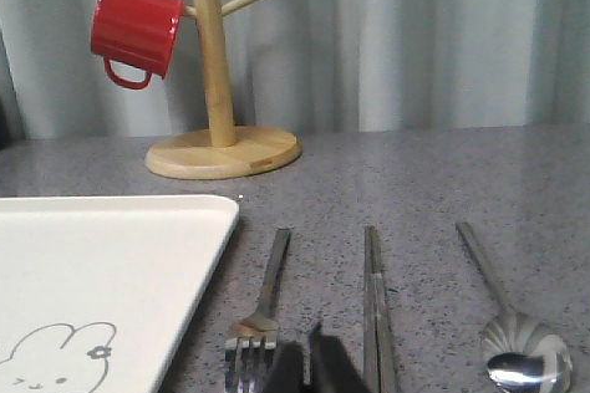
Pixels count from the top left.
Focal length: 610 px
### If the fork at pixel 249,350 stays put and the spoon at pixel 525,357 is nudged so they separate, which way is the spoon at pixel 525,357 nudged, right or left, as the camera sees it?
Right.

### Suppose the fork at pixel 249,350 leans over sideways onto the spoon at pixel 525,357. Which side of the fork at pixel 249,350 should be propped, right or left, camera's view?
Right.

